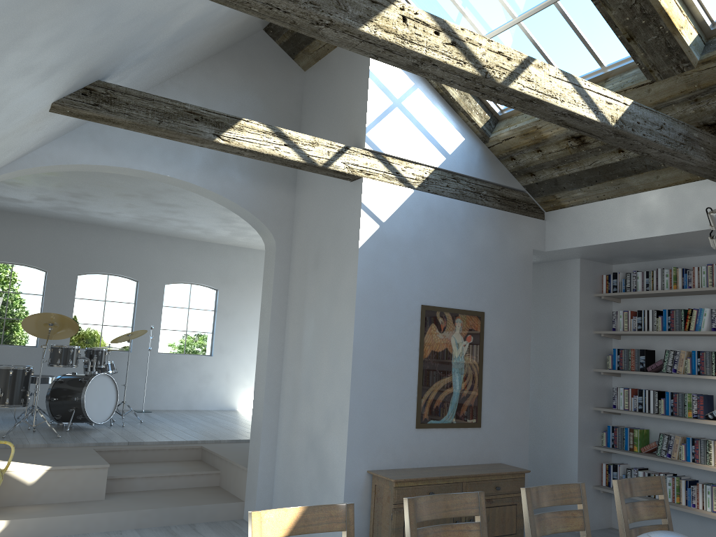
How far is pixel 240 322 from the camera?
36.9 ft

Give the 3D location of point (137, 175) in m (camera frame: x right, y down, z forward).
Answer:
(-2.01, -0.84, 5.65)

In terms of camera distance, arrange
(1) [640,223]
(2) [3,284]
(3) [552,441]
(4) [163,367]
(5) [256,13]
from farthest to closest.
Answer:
(4) [163,367] > (2) [3,284] > (3) [552,441] > (1) [640,223] > (5) [256,13]

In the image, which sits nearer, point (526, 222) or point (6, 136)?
point (6, 136)

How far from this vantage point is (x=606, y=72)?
16.0 feet

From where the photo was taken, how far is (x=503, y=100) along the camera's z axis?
3524 mm

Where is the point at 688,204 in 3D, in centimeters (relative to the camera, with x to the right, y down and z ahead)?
(270, -52, 506)

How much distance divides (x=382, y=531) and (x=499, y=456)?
59.1 inches

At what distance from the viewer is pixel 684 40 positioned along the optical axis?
4106 mm

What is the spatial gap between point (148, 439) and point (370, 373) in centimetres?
348

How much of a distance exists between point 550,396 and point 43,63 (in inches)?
221

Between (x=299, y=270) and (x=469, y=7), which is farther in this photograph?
(x=299, y=270)

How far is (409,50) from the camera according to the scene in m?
3.00

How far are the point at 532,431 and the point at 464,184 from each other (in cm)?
292

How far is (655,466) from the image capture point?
242 inches

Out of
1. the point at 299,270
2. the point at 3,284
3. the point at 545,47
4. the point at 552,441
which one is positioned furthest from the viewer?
the point at 3,284

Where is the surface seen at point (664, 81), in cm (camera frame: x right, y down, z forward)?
(219, -134, 443)

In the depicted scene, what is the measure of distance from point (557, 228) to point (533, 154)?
0.88 m

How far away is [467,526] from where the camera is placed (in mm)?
2927

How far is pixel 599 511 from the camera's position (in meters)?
6.38

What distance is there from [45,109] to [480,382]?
410cm

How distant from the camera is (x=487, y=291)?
19.1 feet

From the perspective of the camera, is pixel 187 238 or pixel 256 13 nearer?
pixel 256 13
